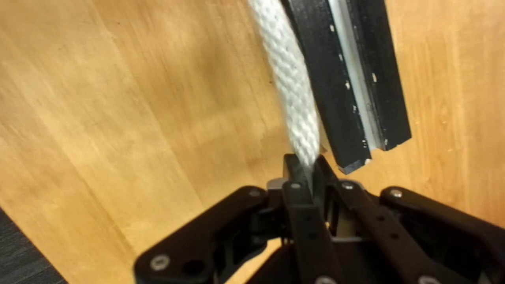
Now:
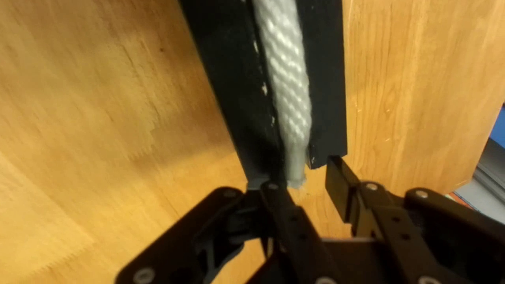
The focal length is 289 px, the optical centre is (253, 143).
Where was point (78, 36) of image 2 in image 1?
[225, 77]
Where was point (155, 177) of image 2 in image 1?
[262, 178]
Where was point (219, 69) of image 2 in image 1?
[316, 79]
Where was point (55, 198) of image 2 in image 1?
[197, 192]
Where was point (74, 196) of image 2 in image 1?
[209, 191]
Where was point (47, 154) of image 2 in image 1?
[198, 156]
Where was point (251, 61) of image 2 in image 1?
[336, 72]
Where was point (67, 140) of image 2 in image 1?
[210, 146]
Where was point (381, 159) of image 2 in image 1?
[447, 169]
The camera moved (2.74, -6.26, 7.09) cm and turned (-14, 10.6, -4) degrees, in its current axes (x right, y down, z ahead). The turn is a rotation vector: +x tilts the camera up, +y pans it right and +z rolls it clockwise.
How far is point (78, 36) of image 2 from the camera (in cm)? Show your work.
In image 1: (225, 77)
Lens distortion: small
Corrected for the turn = (225, 77) rotated by (14, -10.6, 4) degrees = (172, -12)
Parallax in x = 172 - 78 = 94 px
Pixels from centre = 172 - 253 = -81 px
Depth = (focal length * move right - pixels from centre * move ahead) / parallax = (289 * 2.74 - (-81) * 7.09) / 94 = (791.86 - (-574.29)) / 94 = 1366.15 / 94 = 14.5 cm
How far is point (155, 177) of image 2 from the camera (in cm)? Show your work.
In image 1: (262, 178)
Lens distortion: small
Corrected for the turn = (262, 178) rotated by (14, -10.6, 4) degrees = (208, 106)
Parallax in y = 106 - 177 = -71 px
Pixels from centre = 106 - 143 = -37 px
Depth = (focal length * move down - pixels from centre * move ahead) / parallax = (289 * (-6.26) - (-37) * 7.09) / (-71) = (-1809.14 - (-262.33)) / (-71) = -1546.81 / (-71) = 21.8 cm
